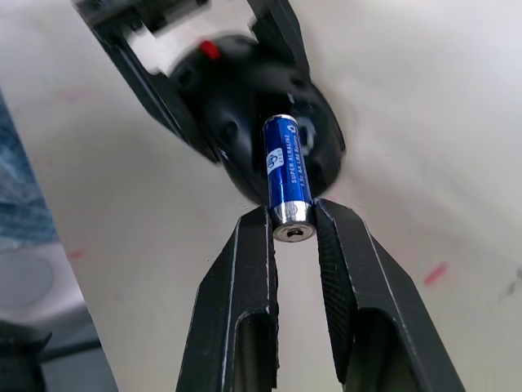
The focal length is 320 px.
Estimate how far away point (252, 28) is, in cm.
16.7
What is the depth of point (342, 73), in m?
0.180
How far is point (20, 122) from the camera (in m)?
0.209
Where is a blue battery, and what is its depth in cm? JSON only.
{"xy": [285, 175], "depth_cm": 10.8}
